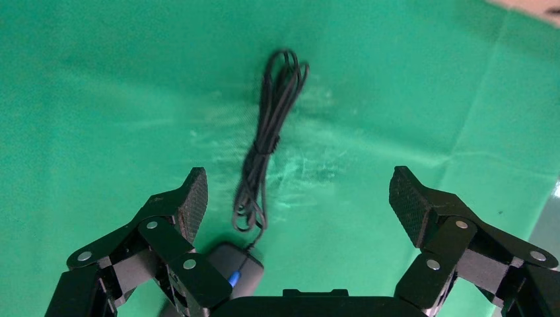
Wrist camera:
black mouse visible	Yes
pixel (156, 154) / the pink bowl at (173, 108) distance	No pink bowl visible
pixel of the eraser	No eraser in this image
